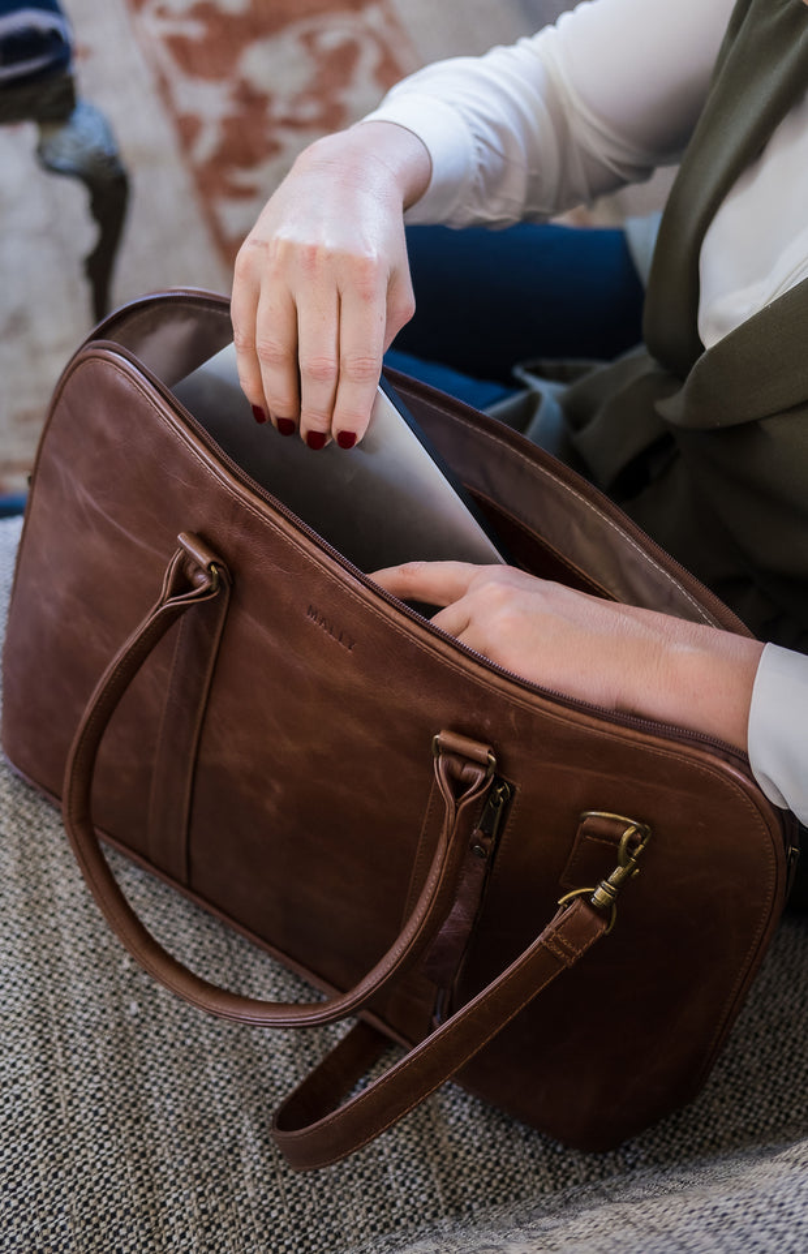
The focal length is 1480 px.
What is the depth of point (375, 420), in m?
0.704
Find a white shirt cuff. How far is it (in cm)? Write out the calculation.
Position in the image: (439, 150)
Endpoints: (415, 97), (451, 217)
Apparent span = √((451 − 415)² + (217 − 97)²) = 125 px
True span ≈ 7.1 cm
Distance from the camera = focal length × true span / apparent span = 1480 × 7.1 / 125 = 84.1 cm
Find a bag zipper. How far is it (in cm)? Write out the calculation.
Position in the image: (400, 605)
Endpoints: (77, 355), (750, 772)
Apparent span = √((750 − 77)² + (772 − 355)²) = 792 px
True span ≈ 33.9 cm
Distance from the camera = focal length × true span / apparent span = 1480 × 33.9 / 792 = 63.3 cm
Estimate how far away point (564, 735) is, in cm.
62.4
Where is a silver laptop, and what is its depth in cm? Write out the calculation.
Position in the image: (348, 482)
Endpoints: (173, 389), (502, 561)
Apparent span = √((502 − 173)² + (561 − 389)²) = 371 px
True span ≈ 18.0 cm
Distance from the camera = focal length × true span / apparent span = 1480 × 18.0 / 371 = 71.8 cm
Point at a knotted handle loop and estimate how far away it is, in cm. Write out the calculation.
Position in the image: (129, 928)
Endpoints: (106, 670), (399, 975)
Apparent span = √((399 − 106)² + (975 − 670)²) = 423 px
True span ≈ 19.4 cm
Distance from the camera = focal length × true span / apparent span = 1480 × 19.4 / 423 = 67.9 cm
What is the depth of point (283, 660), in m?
0.682
